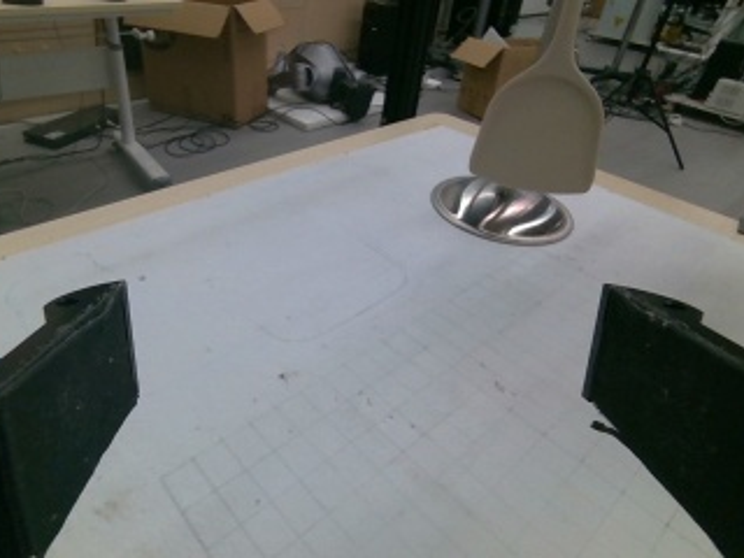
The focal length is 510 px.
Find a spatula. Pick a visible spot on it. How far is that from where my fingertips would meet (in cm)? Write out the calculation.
Where the fingertips would meet: at (352, 312), depth ≈ 11.4 cm
Spatula: at (535, 145), depth ≈ 45.9 cm
Ahead = object depth - fingertip depth = 45.9 - 11.4 = 34.5 cm
Right of the fingertips ≈ 19.7 cm
Down from the fingertips ≈ -12.9 cm
Straight-line distance = sqrt(ahead^2 + right^2 + down^2) = sqrt(34.5^2 + 19.7^2 + (-12.9)^2) = 41.8 cm
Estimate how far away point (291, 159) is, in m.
0.658
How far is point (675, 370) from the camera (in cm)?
7.4
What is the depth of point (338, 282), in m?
0.423
